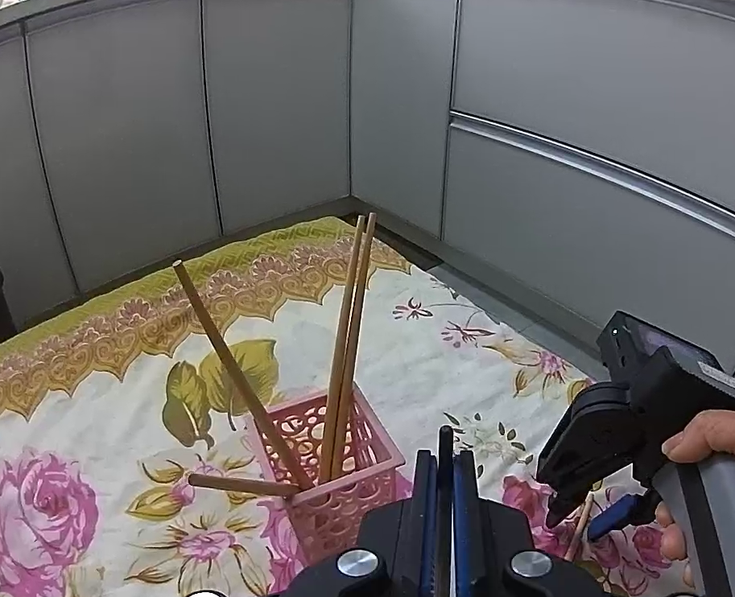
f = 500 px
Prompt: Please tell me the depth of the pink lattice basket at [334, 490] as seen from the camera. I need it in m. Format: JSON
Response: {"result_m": 0.255}

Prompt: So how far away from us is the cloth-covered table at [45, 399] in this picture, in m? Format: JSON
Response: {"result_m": 0.437}

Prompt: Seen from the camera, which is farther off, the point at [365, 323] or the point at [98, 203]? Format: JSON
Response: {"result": "point at [98, 203]"}

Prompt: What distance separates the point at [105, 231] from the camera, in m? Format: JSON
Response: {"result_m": 1.045}

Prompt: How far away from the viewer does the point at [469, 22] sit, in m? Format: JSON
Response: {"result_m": 0.876}

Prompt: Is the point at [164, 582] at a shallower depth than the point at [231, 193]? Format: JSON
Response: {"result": true}

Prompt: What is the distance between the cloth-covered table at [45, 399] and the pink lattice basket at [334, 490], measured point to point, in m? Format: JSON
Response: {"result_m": 0.373}

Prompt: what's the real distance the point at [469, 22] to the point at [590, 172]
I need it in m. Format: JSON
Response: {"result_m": 0.398}

